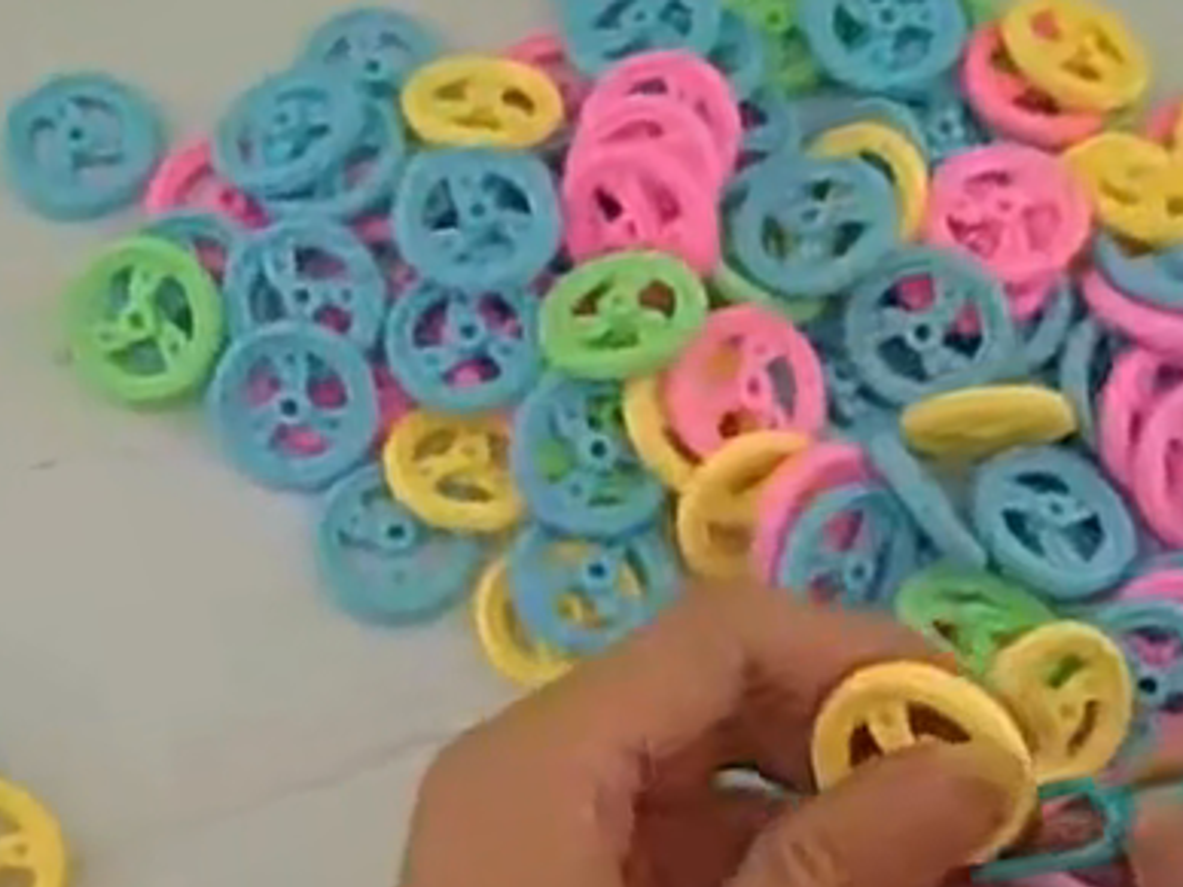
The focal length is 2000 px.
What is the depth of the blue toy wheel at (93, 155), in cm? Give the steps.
Endpoints: (1, 144), (166, 144)
Real size: about 3.1 cm
Apparent size = 166 - 1 = 165 px
Depth = focal length * real size / apparent size = 2000 * 3.1 / 165 = 37.6 cm
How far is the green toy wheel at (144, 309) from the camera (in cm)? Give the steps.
Endpoints: (141, 232), (141, 407)
Real size: about 3.2 cm
Apparent size = 407 - 232 = 175 px
Depth = focal length * real size / apparent size = 2000 * 3.2 / 175 = 36.6 cm
